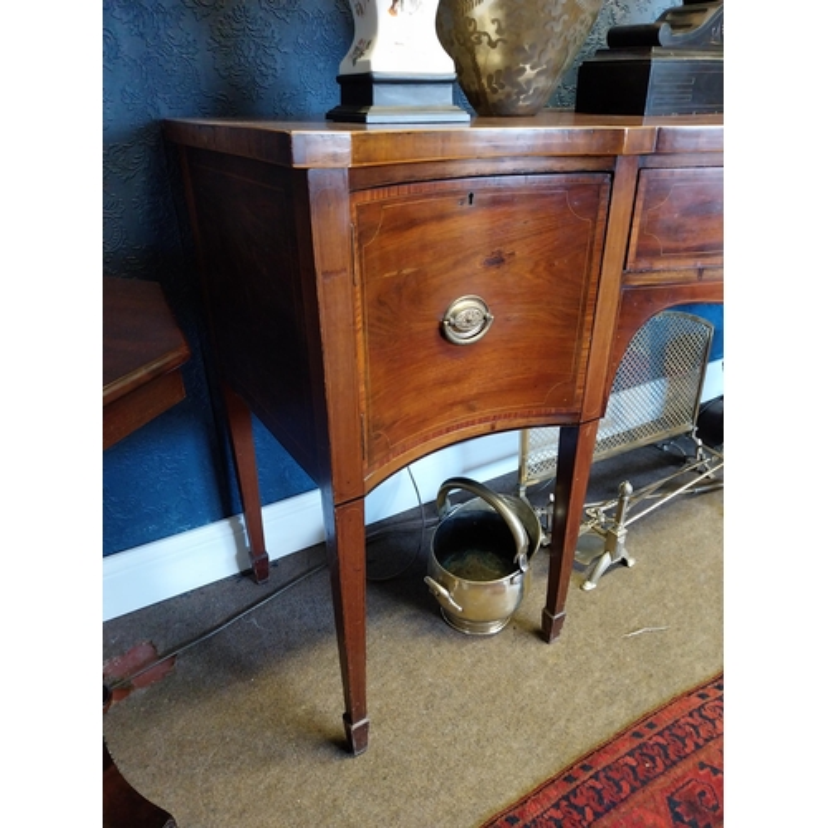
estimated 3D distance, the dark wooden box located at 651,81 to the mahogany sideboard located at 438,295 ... 2.2 feet
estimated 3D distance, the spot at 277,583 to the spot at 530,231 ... 4.3 feet
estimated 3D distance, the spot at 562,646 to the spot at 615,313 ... 3.1 feet
